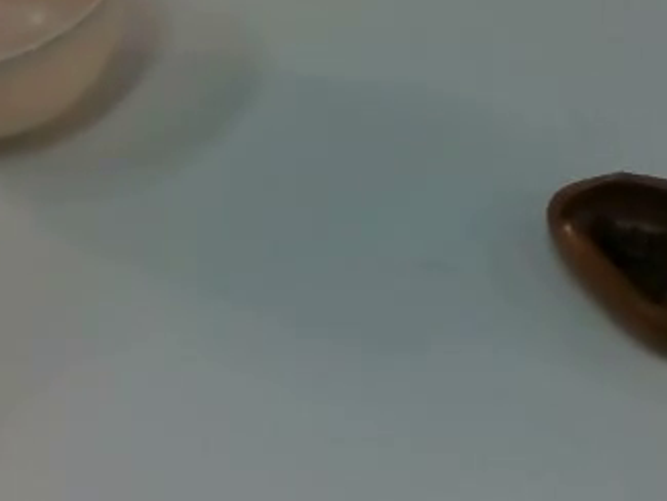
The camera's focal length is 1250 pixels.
What's the camera's distance to the point at [557, 140]? Report lengths in m. Number only. -> 0.555
How far away does the point at [202, 175] sit from the point where this was shot? Report lengths in m. Number only. -> 0.557
ok so the point at [544, 17] and the point at [263, 374], which one is further away from the camera in this shot -> point at [544, 17]
